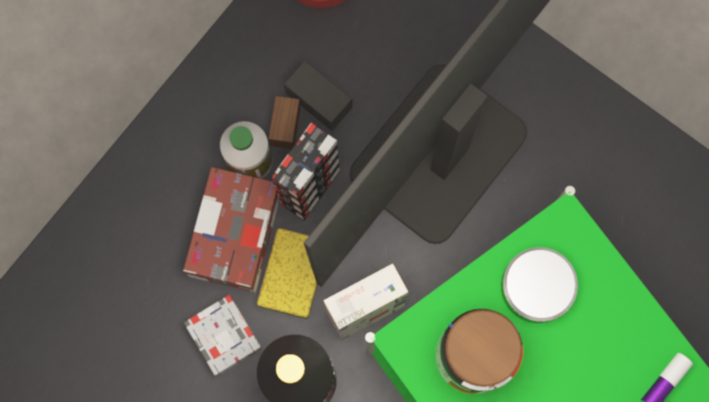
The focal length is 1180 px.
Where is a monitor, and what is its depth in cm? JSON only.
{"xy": [425, 126], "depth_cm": 130.8}
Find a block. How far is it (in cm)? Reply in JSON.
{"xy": [318, 95], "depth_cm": 163.2}
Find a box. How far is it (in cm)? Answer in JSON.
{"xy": [307, 172], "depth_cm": 146.9}
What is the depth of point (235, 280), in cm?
156.7
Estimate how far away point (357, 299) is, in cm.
145.0
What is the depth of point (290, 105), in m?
1.633
